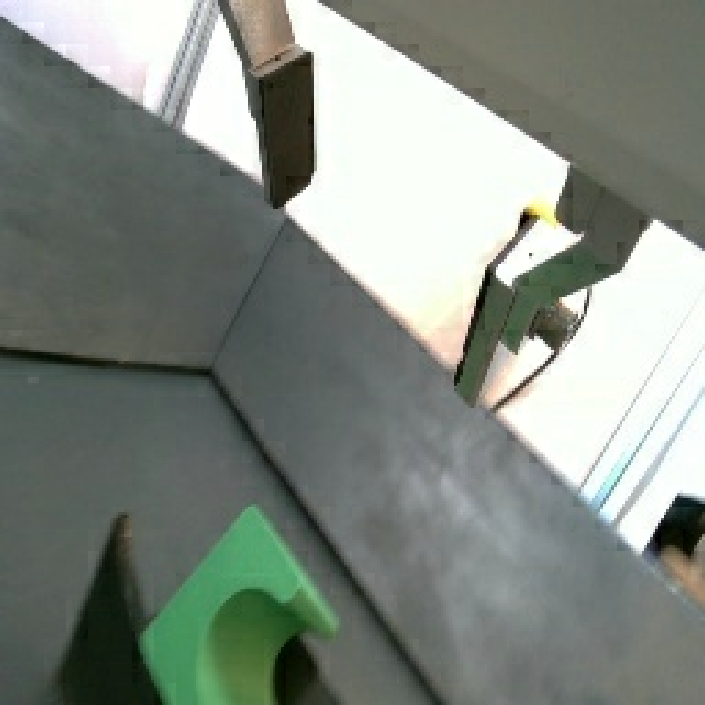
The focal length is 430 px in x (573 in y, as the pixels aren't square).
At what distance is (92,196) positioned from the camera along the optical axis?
39.6 centimetres

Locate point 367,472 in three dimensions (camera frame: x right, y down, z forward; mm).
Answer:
(23, 87, 429)

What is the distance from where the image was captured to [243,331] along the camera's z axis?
0.523 metres

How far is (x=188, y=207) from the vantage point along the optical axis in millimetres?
487

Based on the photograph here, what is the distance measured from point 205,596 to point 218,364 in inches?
13.51

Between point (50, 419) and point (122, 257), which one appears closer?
point (50, 419)

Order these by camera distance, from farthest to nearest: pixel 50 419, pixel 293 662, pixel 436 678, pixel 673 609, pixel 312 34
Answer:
pixel 312 34
pixel 673 609
pixel 436 678
pixel 50 419
pixel 293 662

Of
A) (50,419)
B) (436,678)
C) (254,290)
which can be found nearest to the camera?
(50,419)

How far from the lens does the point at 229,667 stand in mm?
194

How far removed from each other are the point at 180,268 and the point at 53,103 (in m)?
0.155

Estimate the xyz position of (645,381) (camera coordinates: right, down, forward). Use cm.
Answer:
(33.9, 2.2, 48.0)

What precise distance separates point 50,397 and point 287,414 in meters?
0.214

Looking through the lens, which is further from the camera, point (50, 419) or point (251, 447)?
point (251, 447)

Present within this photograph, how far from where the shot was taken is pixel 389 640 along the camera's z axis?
36.4 cm

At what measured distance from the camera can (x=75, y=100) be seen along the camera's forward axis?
0.392 metres

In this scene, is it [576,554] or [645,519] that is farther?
[645,519]

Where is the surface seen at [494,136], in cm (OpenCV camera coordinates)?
(20.2, -22.2, 57.8)

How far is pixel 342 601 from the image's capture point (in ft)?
1.192

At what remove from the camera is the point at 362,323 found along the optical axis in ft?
1.727

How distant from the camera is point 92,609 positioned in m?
0.199

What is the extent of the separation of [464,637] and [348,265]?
0.413m

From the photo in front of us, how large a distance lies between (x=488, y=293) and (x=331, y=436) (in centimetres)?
35.1

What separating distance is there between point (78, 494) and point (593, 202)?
31.8 centimetres
